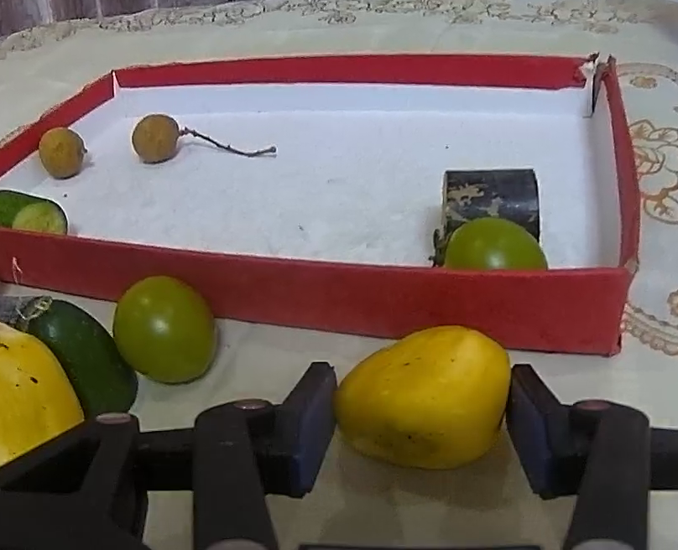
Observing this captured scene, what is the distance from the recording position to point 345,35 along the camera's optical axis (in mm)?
504

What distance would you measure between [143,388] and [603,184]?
20.2cm

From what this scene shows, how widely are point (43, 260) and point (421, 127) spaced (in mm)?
206

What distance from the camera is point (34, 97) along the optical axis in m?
0.504

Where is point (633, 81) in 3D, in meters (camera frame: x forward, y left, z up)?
(0.370, -0.195, 0.128)

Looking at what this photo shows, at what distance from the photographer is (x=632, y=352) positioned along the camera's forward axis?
188 millimetres

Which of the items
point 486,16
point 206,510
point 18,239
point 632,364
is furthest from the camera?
point 486,16

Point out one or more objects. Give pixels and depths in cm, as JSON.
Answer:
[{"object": "red tray", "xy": [305, 293], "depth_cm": 20.2}, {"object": "yellow fruit", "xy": [427, 396], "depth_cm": 13.0}, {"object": "green fruit", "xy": [494, 247], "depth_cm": 18.9}]

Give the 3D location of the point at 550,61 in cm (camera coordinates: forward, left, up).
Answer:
(31.5, -11.5, 11.7)

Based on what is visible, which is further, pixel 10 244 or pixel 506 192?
pixel 10 244

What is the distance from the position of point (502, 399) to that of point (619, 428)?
5.0 centimetres

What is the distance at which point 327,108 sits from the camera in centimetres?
36.5

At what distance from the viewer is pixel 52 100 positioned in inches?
19.25

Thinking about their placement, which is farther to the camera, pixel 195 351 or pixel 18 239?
pixel 18 239

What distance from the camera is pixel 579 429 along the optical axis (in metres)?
0.093

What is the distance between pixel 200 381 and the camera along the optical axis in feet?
0.672

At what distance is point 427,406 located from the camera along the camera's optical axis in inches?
5.07

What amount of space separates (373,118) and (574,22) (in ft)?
0.892
